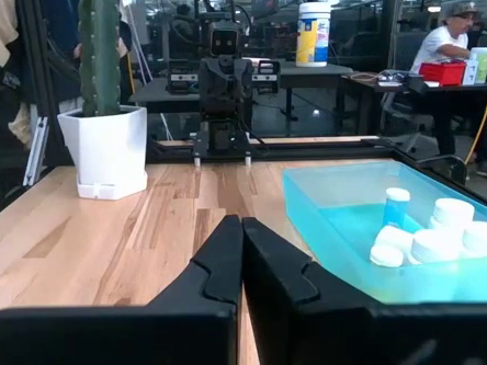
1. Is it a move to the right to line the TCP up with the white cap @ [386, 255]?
Yes
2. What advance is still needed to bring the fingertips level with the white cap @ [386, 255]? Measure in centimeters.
I'd say 17.6 cm.
